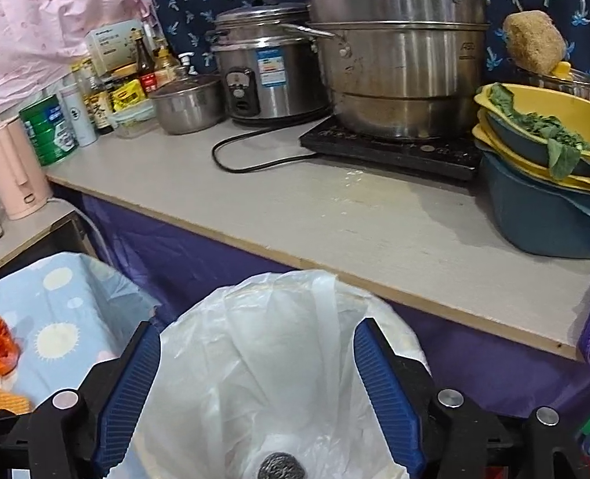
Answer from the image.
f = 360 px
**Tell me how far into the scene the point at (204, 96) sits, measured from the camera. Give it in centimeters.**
It's 76.1 centimeters away.

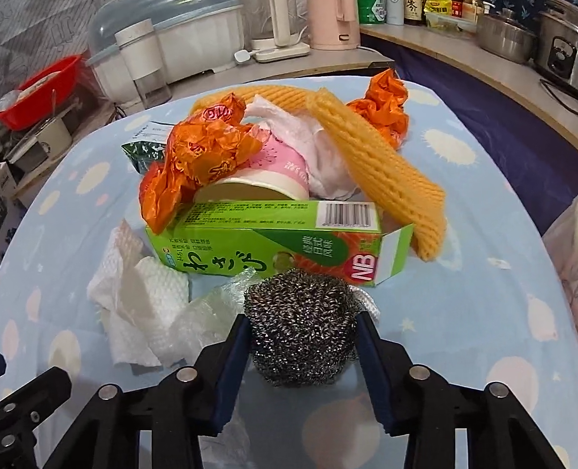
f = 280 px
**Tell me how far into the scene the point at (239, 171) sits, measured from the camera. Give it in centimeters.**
It's 17.2 centimeters away.

